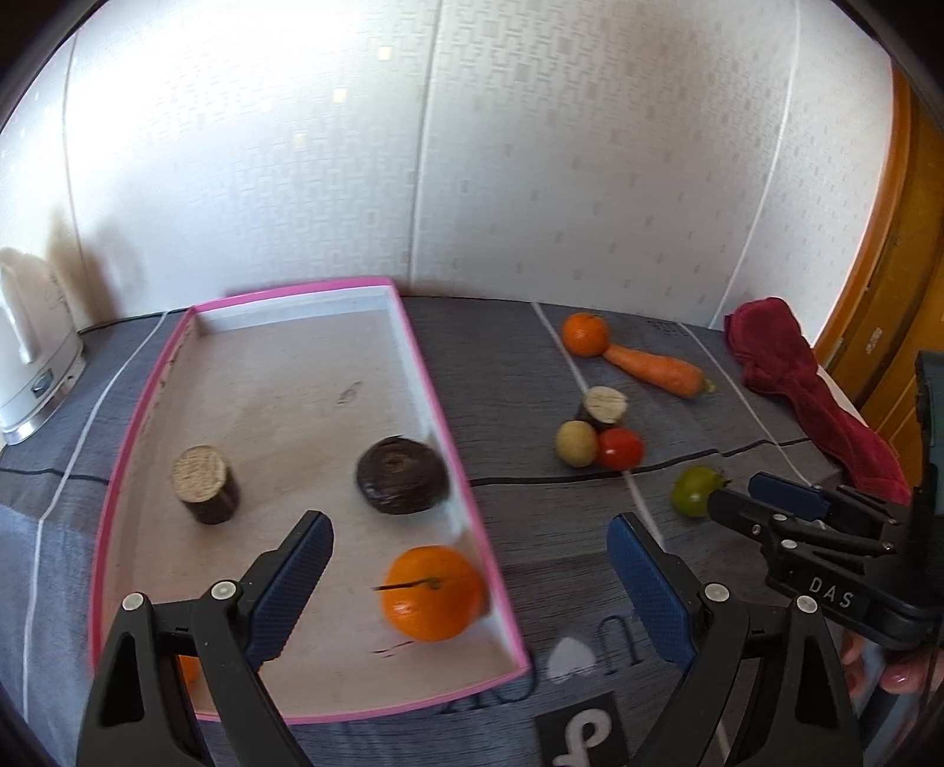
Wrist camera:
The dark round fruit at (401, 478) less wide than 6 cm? yes
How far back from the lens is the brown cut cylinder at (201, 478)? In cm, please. 13.8 cm
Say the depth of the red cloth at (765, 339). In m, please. 0.318 m
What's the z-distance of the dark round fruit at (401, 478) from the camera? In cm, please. 16.4 cm
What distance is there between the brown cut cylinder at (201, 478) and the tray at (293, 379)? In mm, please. 107 mm
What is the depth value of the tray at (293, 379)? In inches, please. 9.1 in
